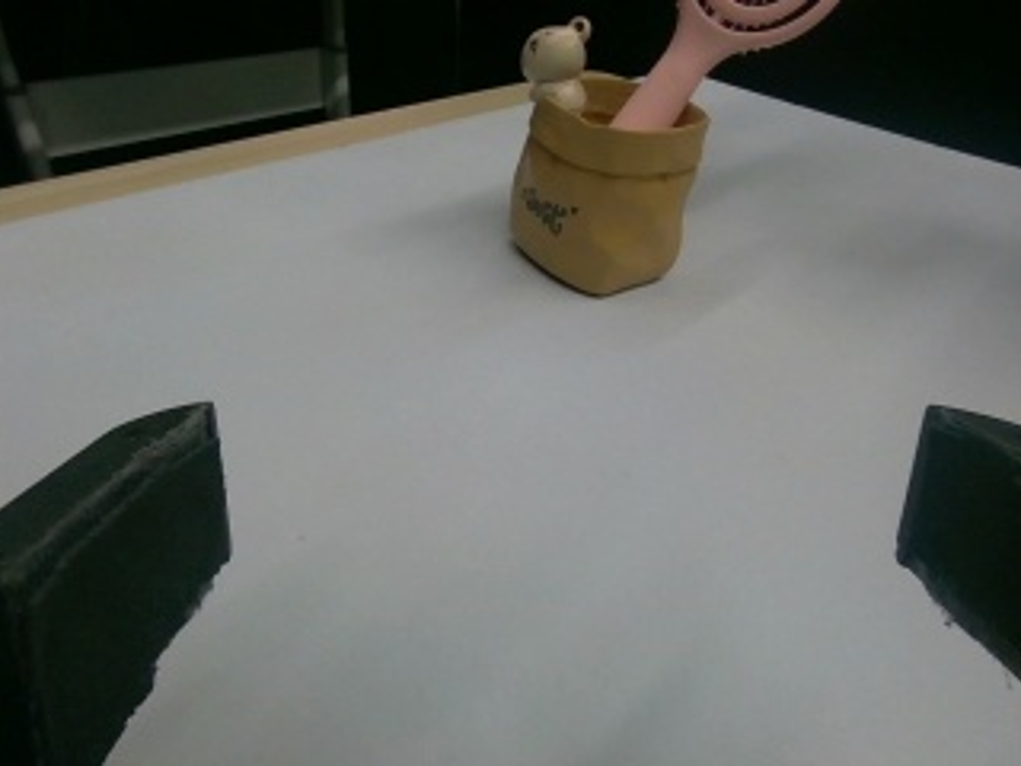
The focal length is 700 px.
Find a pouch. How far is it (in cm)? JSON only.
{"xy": [601, 183], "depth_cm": 28.6}
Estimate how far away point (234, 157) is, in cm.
47.3
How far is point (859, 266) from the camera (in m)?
0.377
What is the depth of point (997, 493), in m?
0.069
